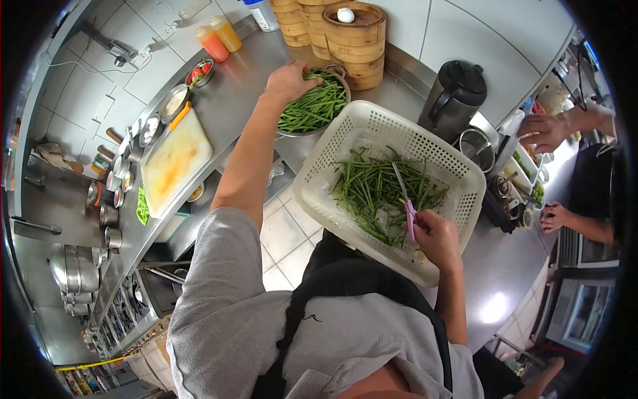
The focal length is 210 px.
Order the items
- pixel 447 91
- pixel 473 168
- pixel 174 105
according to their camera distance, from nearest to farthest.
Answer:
pixel 447 91 → pixel 473 168 → pixel 174 105

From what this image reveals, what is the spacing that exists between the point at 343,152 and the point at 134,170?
3.482ft

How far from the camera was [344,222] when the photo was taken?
1.562ft

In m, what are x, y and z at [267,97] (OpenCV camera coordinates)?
(-0.094, -0.202, 0.366)

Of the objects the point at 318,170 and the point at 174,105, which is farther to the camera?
the point at 174,105

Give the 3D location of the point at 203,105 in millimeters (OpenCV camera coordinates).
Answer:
(-534, -449, 805)

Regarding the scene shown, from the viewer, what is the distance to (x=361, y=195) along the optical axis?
0.50 m

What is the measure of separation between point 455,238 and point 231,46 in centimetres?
113.5

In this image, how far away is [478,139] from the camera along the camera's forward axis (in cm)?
42.6

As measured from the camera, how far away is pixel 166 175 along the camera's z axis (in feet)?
2.12

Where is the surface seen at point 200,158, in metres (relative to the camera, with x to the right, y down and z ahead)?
(-0.396, -0.138, 0.617)

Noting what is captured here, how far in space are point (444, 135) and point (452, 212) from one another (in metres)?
0.19

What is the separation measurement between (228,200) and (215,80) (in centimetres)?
84.7

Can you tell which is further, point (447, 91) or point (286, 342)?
point (447, 91)

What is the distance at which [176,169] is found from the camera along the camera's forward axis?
0.63 meters

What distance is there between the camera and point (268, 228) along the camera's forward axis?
4.819 feet

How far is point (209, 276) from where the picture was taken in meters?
0.18

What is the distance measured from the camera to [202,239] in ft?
0.76

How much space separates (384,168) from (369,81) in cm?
28.4

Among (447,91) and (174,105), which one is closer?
(447,91)

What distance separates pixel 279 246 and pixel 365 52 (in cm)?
128.2

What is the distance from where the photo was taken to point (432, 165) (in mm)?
459

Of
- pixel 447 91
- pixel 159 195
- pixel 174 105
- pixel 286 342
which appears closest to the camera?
pixel 286 342
